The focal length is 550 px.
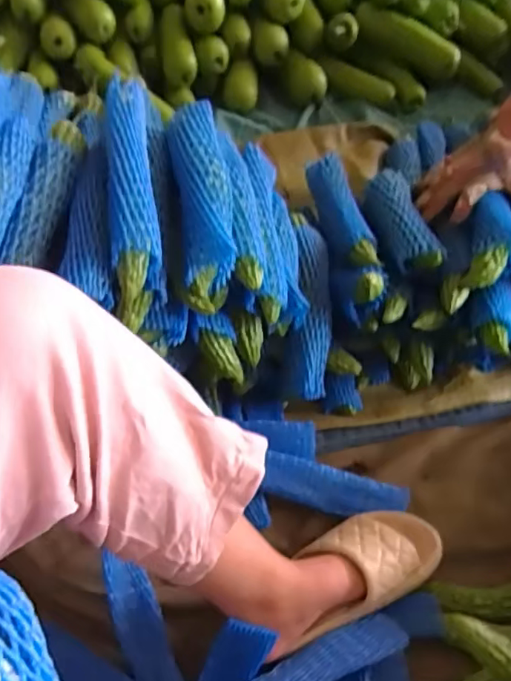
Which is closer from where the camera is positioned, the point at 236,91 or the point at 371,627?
the point at 371,627

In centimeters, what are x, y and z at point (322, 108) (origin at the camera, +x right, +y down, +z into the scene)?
(12.1, -44.6, 124.2)

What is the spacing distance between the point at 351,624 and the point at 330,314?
1.209 feet

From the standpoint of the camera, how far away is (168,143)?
644 millimetres

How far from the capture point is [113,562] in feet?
1.81

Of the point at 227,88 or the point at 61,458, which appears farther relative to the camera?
the point at 227,88

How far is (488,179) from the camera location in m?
0.77

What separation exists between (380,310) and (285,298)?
125 mm

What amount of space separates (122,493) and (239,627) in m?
0.22

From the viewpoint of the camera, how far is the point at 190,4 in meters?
1.11

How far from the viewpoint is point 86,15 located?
43.99 inches

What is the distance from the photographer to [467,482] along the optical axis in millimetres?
714

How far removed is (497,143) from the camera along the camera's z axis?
2.548 feet

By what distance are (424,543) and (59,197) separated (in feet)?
1.79

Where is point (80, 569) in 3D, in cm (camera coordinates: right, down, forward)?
(-21.0, 27.6, 59.3)

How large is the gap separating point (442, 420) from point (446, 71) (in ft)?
2.63

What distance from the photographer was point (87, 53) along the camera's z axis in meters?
1.07

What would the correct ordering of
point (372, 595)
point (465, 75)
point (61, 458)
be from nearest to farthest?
point (61, 458)
point (372, 595)
point (465, 75)

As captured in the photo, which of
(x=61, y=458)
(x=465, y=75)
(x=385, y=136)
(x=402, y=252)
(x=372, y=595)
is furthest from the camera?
(x=465, y=75)

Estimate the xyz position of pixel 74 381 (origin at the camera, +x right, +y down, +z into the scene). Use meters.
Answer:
(-0.105, 0.027, 0.304)

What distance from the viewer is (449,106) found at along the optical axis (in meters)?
1.24

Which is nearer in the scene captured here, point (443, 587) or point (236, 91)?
point (443, 587)

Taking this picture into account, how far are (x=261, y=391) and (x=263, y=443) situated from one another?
30.8cm
